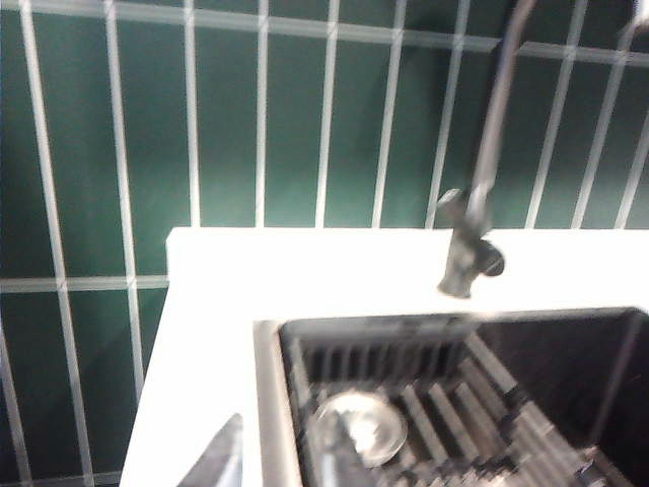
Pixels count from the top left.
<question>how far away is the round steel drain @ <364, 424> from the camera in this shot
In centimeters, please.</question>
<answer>43 cm</answer>
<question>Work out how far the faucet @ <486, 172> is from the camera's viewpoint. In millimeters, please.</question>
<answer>526 mm</answer>
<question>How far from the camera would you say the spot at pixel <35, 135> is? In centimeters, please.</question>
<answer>50 cm</answer>
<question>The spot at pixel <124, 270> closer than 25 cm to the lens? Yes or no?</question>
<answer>No</answer>
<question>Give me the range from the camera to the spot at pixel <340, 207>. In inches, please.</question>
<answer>24 in</answer>
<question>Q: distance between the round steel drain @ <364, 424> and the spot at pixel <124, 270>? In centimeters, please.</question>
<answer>35 cm</answer>
